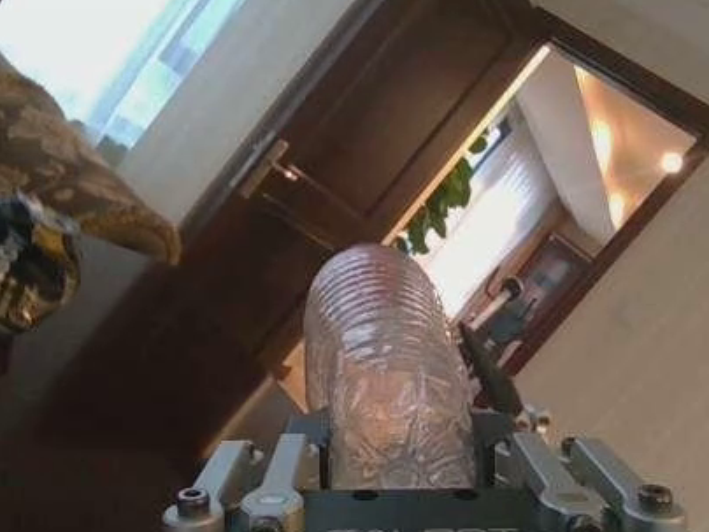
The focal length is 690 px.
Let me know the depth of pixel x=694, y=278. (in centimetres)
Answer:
About 234.1 cm.
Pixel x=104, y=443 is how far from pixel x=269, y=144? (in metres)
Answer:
About 1.879 m, straight-line.
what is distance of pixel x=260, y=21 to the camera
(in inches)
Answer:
96.9 in.
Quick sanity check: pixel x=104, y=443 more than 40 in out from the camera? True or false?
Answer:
false
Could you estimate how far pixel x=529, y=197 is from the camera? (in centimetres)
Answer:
I'd estimate 443.8 cm.
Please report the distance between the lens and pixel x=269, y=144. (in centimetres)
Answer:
Depth: 230.9 cm.
